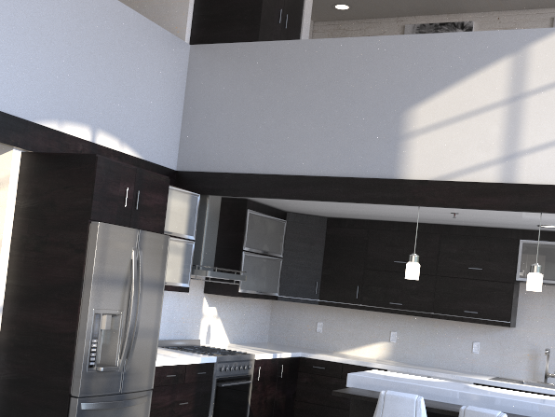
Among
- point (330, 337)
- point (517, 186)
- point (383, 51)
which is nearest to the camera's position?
point (517, 186)

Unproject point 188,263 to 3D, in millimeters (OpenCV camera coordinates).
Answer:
(-727, 449, 6700)

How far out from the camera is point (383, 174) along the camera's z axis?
20.9ft

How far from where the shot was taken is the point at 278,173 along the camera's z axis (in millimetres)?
6709

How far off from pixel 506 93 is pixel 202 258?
2.75m

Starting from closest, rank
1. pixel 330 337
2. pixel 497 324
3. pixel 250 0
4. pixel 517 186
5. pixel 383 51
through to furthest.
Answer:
pixel 517 186
pixel 383 51
pixel 250 0
pixel 497 324
pixel 330 337

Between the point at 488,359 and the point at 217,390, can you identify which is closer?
the point at 217,390

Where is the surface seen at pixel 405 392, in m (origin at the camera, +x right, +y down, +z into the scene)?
(0.84, 1.21, 5.48)

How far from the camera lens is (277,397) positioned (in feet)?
25.4

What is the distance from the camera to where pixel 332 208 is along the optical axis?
7.77 m

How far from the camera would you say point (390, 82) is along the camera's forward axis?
643cm

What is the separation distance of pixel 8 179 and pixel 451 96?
3217 millimetres

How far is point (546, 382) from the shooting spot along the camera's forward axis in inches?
306

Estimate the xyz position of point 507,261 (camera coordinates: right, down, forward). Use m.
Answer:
(2.13, 0.50, 7.85)

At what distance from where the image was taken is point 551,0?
854 centimetres

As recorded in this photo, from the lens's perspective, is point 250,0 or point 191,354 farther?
point 250,0

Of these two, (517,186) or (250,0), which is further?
(250,0)

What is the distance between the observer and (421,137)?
6277mm

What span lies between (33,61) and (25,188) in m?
0.85

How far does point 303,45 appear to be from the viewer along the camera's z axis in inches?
267

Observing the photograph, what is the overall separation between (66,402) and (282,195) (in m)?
2.52

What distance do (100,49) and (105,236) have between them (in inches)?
65.1

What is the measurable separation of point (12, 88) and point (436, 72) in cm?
307
